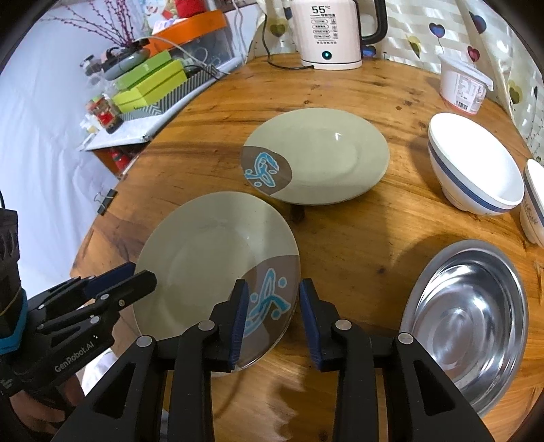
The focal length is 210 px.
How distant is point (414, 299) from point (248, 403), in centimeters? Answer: 13.3 centimeters
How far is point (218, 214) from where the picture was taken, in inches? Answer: 6.9 inches
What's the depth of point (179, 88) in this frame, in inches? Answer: 15.9 inches
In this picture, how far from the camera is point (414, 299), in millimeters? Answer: 91 millimeters
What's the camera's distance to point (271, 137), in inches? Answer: 8.6 inches
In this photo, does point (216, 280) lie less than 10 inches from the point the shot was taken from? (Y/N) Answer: Y
